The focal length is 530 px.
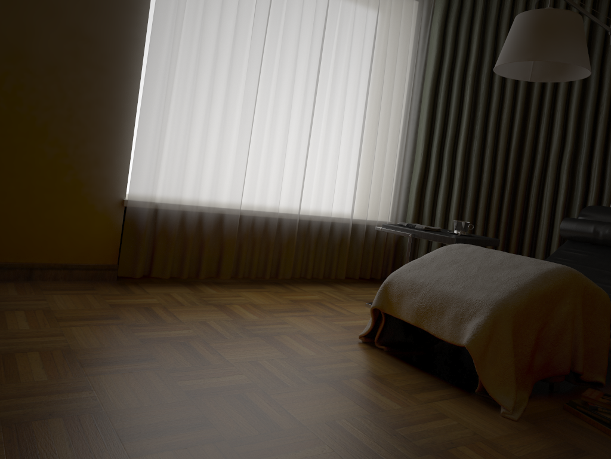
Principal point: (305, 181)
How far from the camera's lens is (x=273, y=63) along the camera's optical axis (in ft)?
11.2

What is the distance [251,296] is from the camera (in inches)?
123

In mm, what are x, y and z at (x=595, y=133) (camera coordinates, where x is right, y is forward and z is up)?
(2129, 3864, 354)

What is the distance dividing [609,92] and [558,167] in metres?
0.63

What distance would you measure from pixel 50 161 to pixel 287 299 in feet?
5.04

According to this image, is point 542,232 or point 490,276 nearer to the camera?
point 490,276

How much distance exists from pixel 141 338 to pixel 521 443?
57.1 inches

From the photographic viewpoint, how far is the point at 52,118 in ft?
9.24

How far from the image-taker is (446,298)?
2.11 m

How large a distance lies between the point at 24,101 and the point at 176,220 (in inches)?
40.2

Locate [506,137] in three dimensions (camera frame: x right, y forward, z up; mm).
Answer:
(1510, 3963, 337)

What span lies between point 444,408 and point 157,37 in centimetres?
239

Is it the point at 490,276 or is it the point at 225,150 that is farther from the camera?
the point at 225,150

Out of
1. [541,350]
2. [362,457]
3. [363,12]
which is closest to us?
[362,457]

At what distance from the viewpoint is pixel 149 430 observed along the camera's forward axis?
4.71 ft

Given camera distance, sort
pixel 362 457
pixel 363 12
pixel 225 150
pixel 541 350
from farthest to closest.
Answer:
pixel 363 12
pixel 225 150
pixel 541 350
pixel 362 457

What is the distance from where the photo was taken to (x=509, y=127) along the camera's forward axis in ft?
13.0

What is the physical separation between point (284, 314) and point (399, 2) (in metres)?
2.51

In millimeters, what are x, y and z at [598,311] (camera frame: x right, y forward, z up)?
(1270, 2286, -559)

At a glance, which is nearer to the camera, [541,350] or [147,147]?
[541,350]

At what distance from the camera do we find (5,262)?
275cm

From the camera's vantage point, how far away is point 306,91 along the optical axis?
3.56 meters

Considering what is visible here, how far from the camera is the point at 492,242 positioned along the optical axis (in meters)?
3.13
